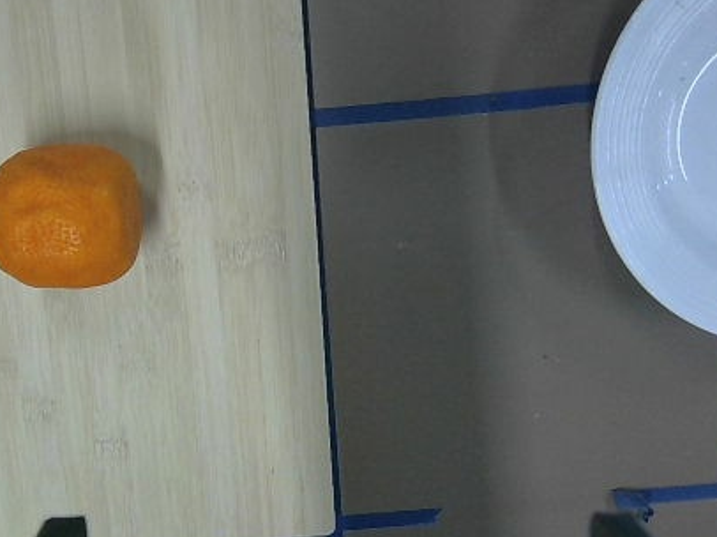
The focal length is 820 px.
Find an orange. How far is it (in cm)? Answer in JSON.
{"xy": [64, 204], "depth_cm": 37.6}
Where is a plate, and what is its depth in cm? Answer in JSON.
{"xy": [712, 98], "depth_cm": 43.1}
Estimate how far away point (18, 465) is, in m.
0.464
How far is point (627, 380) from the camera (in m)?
0.469
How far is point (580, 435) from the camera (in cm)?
47.5
